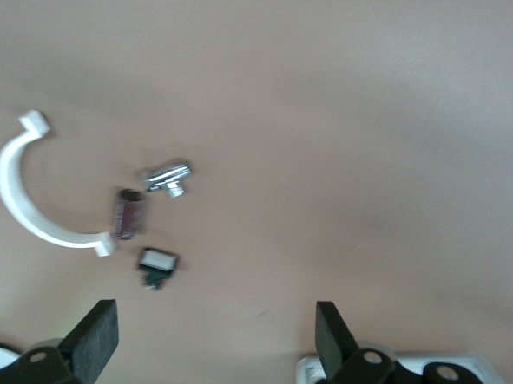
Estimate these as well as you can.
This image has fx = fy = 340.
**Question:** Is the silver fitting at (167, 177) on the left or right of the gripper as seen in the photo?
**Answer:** Left.

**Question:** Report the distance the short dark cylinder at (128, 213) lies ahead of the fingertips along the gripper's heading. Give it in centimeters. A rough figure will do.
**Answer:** 25 centimeters.

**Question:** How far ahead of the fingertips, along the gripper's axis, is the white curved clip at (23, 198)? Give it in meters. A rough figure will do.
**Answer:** 0.28 meters.

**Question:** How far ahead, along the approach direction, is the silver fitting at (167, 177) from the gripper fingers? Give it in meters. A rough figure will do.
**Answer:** 0.24 meters.

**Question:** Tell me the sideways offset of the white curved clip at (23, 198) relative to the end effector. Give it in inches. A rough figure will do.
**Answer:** 11 inches to the left.

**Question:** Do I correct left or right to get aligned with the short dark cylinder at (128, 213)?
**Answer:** Left.

